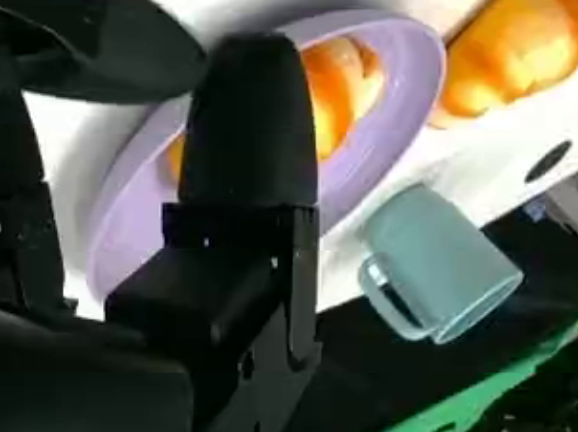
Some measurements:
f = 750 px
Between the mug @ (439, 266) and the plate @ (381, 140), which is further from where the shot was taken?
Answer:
the mug
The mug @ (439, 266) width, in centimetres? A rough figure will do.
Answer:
11 cm
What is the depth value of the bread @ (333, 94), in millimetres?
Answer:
282 mm
